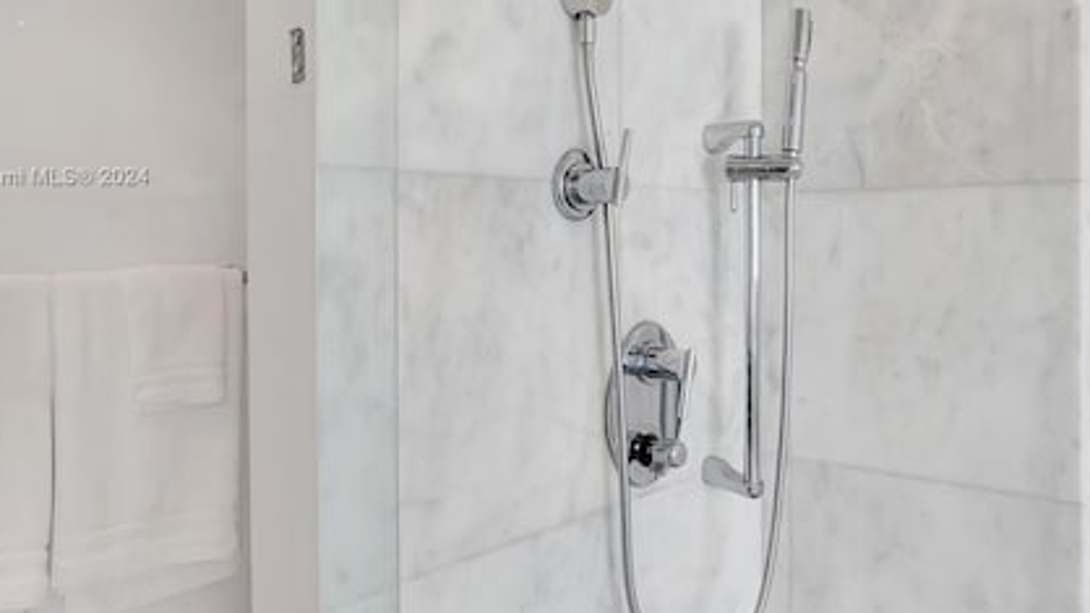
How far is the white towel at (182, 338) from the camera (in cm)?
89.0
